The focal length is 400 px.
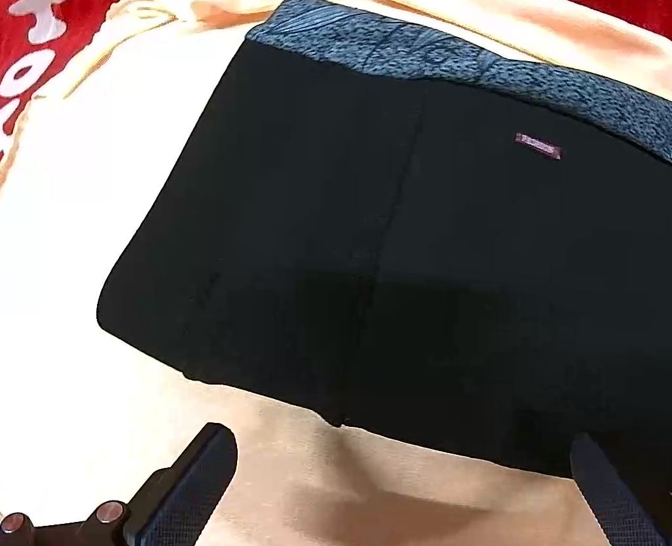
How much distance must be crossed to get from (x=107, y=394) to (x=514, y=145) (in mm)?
231

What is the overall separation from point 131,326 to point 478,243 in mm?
141

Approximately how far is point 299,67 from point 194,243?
91 millimetres

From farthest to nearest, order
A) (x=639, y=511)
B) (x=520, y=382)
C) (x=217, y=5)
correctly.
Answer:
(x=217, y=5)
(x=520, y=382)
(x=639, y=511)

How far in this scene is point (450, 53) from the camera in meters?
0.161

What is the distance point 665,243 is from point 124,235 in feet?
0.900

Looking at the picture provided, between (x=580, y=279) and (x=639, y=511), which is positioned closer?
(x=639, y=511)

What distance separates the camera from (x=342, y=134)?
163 millimetres

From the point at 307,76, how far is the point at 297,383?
131mm

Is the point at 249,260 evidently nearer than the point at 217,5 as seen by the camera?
Yes

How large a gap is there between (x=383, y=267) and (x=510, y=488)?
107mm

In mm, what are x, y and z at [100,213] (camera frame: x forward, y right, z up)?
(206, -139, 37)

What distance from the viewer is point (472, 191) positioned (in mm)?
156

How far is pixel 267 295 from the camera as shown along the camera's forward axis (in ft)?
0.476

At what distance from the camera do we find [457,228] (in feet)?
0.505

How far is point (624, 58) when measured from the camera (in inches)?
6.94

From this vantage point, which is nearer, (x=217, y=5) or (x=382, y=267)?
(x=382, y=267)

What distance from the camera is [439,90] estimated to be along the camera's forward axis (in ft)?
0.530

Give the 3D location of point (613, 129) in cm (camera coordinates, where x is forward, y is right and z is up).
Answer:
(14.9, 12.8, 7.3)

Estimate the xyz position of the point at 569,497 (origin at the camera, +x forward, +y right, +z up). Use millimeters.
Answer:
(131, 98, -96)

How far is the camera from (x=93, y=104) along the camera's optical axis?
0.234 metres

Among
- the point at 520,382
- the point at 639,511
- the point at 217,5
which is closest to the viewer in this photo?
the point at 639,511

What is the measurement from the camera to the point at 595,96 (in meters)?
0.149
